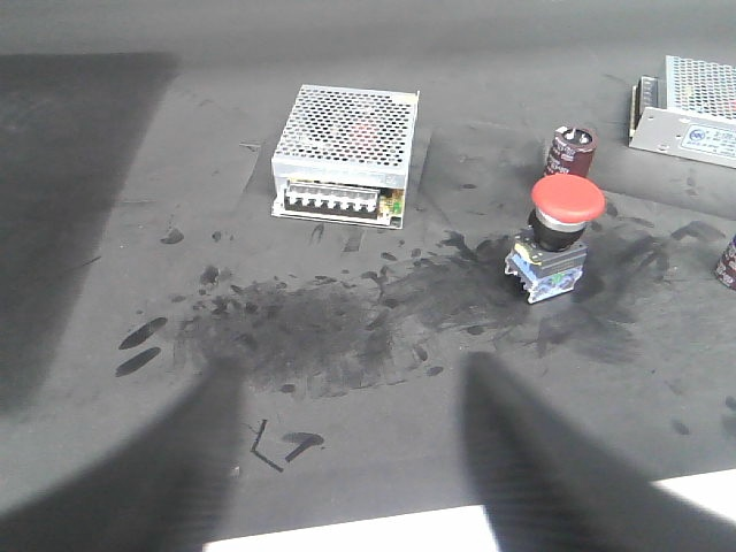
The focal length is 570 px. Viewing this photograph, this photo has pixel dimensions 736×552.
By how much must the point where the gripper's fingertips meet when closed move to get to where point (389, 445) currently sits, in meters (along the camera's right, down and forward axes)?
(0.017, 0.070, 0.174)

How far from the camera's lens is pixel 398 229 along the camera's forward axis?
40.9 centimetres

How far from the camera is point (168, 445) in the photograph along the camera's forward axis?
0.268 ft

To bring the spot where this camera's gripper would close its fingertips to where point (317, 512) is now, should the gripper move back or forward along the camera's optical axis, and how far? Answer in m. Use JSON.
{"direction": "forward", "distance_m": 0.150}

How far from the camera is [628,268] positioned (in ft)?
1.26

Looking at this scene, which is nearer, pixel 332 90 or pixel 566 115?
pixel 332 90

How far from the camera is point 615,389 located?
0.32 meters

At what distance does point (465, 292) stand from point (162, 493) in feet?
1.02

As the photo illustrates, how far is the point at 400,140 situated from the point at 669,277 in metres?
0.20

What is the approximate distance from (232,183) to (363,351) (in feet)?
0.62

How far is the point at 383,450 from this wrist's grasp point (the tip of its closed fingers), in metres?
0.19

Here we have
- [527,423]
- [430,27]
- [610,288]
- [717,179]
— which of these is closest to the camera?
[527,423]

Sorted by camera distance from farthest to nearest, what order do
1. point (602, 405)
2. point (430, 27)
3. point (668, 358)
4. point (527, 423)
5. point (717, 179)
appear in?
point (430, 27), point (717, 179), point (668, 358), point (602, 405), point (527, 423)

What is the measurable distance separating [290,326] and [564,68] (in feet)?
1.35

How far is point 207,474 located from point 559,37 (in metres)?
0.65

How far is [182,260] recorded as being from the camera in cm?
38.7

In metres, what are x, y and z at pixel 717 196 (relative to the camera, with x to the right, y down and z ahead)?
(0.275, -0.042, 0.436)

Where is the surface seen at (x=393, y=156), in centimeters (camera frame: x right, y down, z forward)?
(2.8, -6.7, 40.6)

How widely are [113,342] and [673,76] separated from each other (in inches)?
18.98

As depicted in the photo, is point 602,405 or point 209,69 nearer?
point 602,405

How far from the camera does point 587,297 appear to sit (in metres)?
0.37

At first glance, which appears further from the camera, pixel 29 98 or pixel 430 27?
pixel 430 27

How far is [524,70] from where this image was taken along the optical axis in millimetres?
574

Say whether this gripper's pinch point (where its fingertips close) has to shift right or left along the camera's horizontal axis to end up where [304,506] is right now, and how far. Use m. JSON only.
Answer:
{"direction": "left", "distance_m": 0.025}

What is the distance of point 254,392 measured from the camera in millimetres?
316

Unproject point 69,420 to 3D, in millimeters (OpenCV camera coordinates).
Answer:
(-151, 90, 304)

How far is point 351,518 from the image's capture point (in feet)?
0.88
